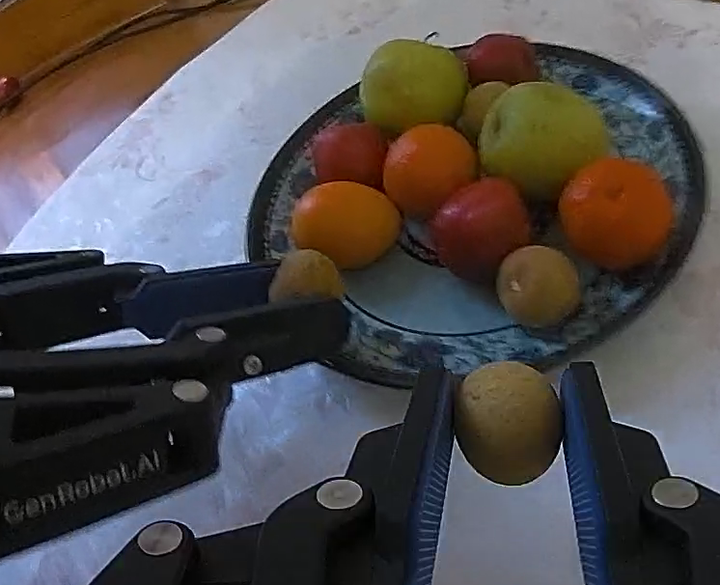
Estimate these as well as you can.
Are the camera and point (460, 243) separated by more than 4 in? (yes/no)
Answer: Yes
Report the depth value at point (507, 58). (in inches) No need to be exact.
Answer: Approx. 9 in
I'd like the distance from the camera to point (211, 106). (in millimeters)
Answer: Approx. 343 mm
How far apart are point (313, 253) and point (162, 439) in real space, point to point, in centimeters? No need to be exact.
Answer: Approx. 9 cm
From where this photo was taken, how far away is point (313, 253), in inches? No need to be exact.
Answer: Approx. 7 in
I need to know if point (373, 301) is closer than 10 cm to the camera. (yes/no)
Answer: No
